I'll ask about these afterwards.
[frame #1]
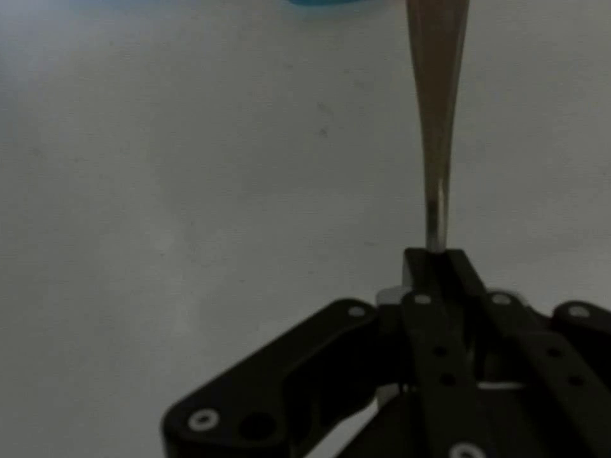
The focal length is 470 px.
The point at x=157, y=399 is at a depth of 29.2 cm.
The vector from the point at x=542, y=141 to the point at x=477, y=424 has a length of 19.2 cm.
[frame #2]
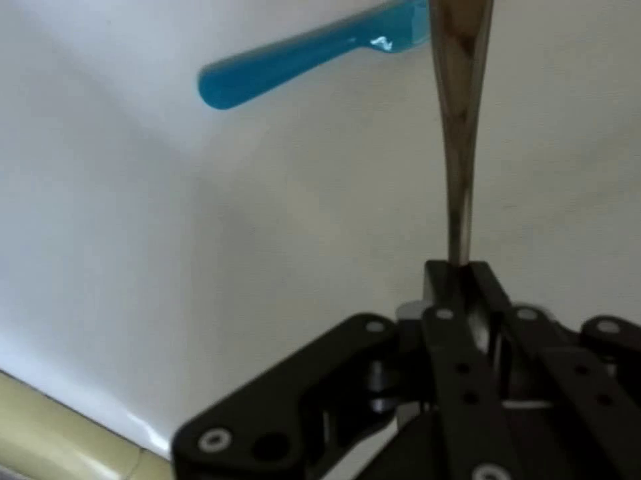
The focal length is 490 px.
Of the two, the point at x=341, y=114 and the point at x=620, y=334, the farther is the point at x=341, y=114.
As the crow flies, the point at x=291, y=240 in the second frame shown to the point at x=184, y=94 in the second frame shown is 11.4 cm.
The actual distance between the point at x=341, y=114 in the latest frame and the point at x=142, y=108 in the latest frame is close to 11.0 cm.
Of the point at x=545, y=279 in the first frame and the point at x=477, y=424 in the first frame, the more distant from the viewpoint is the point at x=545, y=279 in the first frame.
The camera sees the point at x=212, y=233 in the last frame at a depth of 33.6 cm.
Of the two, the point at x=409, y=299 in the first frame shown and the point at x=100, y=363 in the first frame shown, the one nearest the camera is the point at x=409, y=299 in the first frame shown.
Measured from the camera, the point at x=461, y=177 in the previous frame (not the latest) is 23.4 cm away.
